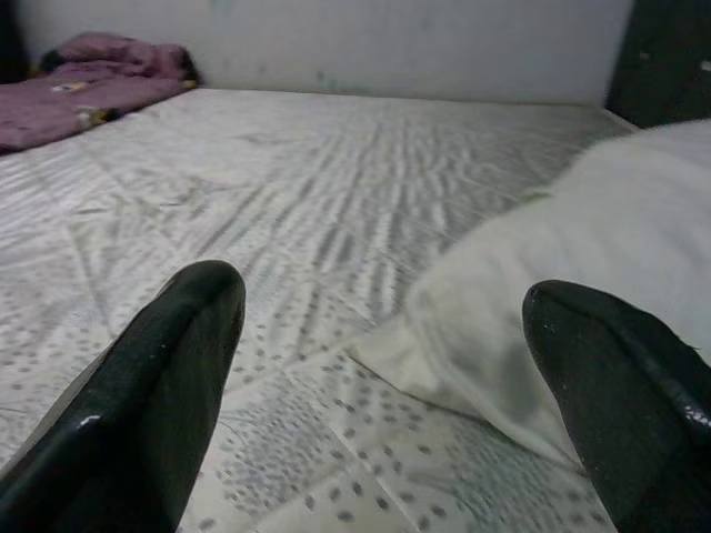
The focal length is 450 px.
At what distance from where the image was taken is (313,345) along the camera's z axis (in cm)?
38.1

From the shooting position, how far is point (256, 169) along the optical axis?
772 millimetres

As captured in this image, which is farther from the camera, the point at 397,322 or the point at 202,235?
the point at 202,235

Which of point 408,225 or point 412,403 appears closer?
point 412,403

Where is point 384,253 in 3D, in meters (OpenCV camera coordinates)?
(0.032, -0.014, 0.528)

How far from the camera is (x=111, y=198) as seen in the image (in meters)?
0.654

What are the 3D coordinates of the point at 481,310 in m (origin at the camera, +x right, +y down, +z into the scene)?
(0.080, 0.029, 0.293)

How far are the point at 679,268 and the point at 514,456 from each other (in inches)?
5.98

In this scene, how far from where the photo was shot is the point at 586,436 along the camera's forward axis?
81 mm

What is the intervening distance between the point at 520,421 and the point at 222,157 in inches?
27.59

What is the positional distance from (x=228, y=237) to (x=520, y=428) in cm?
39.4

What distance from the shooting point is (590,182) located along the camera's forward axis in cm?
35.4

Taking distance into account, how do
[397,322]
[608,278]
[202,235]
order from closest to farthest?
1. [608,278]
2. [397,322]
3. [202,235]

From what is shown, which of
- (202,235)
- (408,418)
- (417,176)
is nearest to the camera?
(408,418)

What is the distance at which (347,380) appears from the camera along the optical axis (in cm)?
34.7

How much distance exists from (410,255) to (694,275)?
311 mm

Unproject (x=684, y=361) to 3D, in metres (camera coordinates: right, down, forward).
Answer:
(0.047, 0.014, 0.064)

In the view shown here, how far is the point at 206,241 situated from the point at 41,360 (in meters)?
0.220

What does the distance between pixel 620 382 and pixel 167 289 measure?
0.260 feet

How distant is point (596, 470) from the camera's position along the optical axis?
79 millimetres

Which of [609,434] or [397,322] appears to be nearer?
[609,434]

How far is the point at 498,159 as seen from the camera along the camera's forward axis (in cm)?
86.0

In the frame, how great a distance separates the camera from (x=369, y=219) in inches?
24.03
